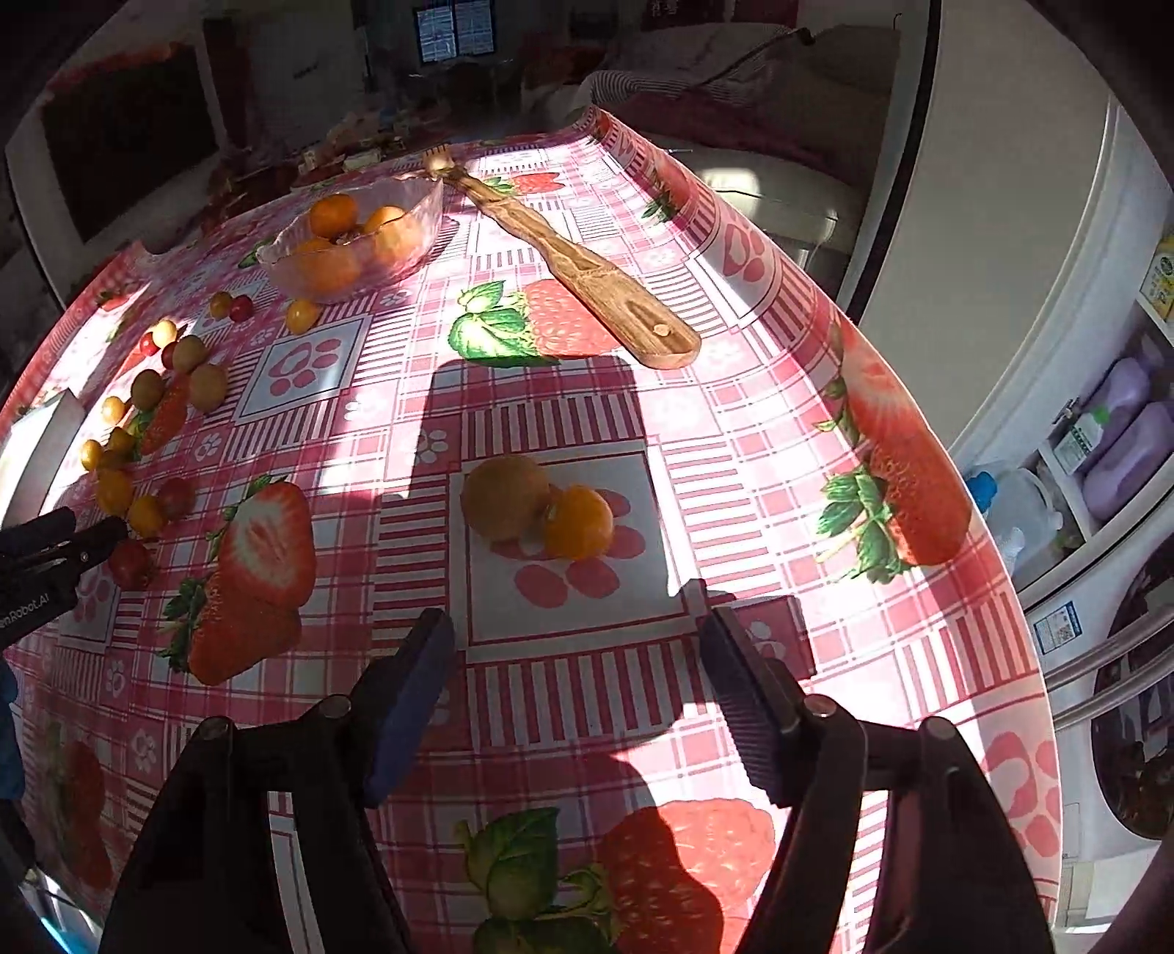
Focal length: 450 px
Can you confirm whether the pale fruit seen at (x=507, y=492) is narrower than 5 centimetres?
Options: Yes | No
Yes

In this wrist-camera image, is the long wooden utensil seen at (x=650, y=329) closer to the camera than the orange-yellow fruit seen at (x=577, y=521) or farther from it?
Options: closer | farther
farther

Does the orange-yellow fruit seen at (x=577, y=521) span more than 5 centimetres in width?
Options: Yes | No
No

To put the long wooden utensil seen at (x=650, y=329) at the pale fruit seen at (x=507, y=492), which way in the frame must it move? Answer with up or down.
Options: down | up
down

